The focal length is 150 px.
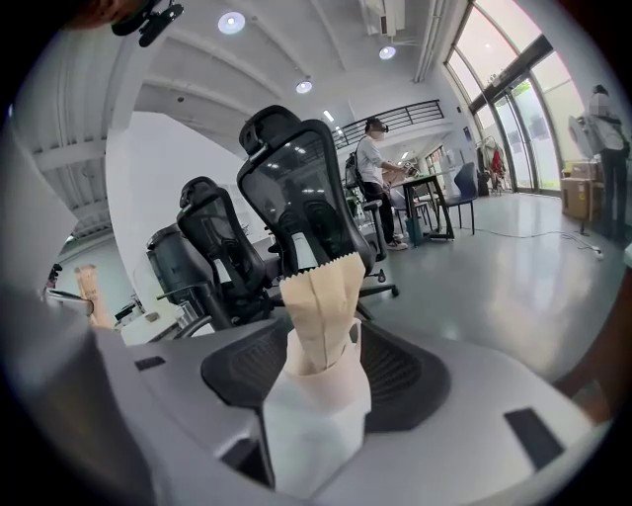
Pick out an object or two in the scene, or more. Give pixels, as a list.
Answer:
- paper bag [320, 297]

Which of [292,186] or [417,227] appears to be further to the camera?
[417,227]

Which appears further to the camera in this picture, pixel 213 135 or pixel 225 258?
pixel 213 135

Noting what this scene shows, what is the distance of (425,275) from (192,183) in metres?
1.74

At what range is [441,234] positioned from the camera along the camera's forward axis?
1.48 m

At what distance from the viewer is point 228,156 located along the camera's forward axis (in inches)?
115.66

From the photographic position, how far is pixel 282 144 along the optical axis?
18.43 inches

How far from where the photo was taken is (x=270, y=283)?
3.070 ft

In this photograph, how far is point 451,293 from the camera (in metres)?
0.74

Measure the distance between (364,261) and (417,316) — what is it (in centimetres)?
50.4

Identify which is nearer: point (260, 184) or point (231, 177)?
point (260, 184)

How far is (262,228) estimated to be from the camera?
3.12 meters

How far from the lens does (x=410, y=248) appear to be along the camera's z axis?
5.333 ft

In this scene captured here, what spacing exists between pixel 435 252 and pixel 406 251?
0.34m

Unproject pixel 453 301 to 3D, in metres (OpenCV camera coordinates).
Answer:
(0.791, 0.313, 0.673)

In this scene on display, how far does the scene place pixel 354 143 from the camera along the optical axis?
4.62 m

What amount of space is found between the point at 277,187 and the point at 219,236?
0.54m

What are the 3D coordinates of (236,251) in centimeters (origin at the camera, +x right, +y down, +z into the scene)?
(-52.6, 1.6, 86.7)
